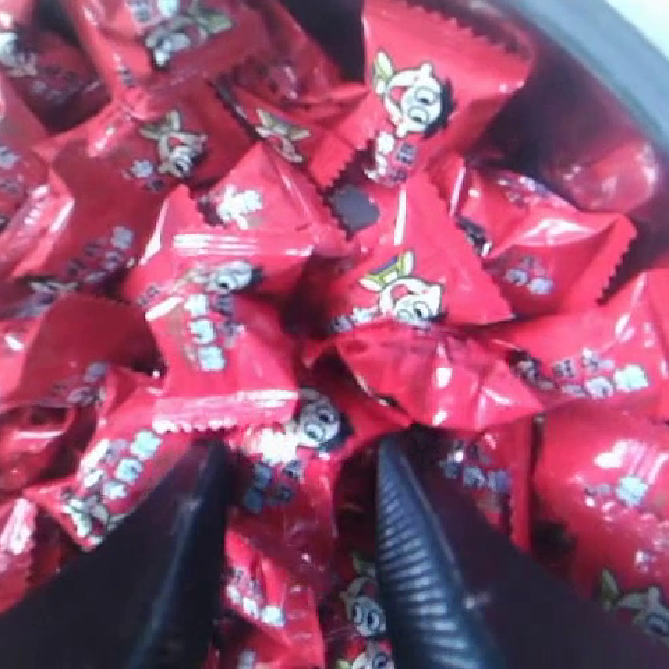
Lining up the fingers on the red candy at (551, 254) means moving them 4.4 centimeters to the right and 3.8 centimeters up.
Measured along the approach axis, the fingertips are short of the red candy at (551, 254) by 1.6 centimeters.
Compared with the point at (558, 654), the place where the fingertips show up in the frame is higher.
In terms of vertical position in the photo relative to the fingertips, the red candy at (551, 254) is further up.
